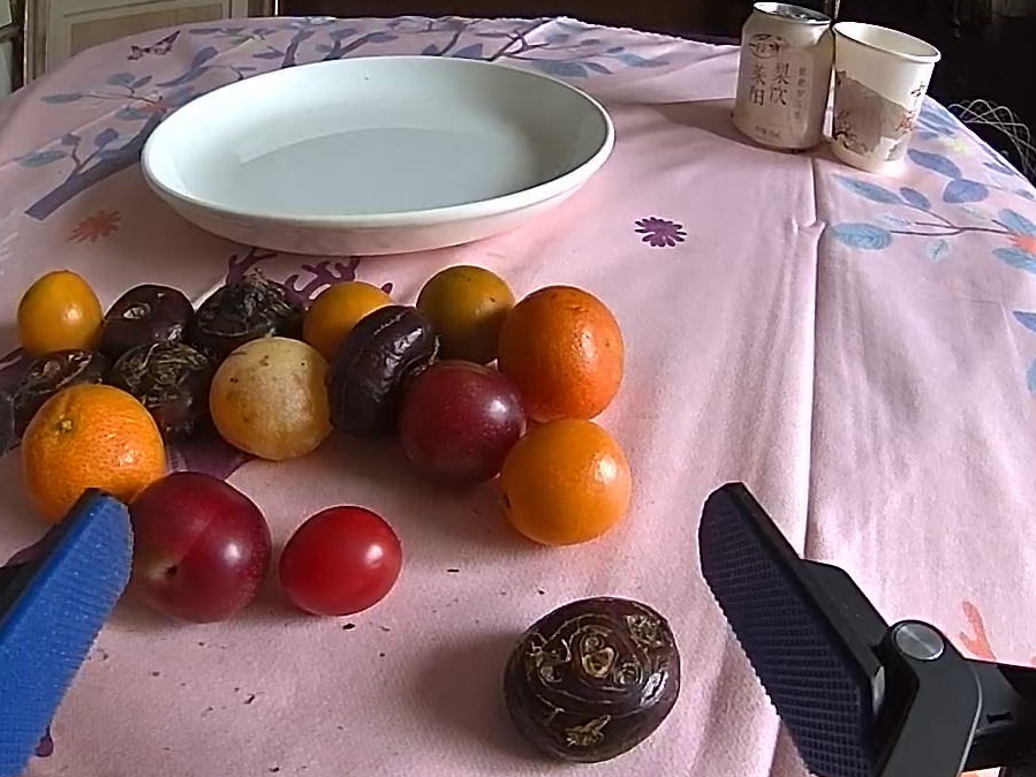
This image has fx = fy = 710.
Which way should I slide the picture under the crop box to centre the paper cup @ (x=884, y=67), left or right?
Left
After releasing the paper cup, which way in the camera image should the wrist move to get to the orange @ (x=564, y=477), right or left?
Left
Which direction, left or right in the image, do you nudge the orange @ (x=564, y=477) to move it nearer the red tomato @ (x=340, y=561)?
Left
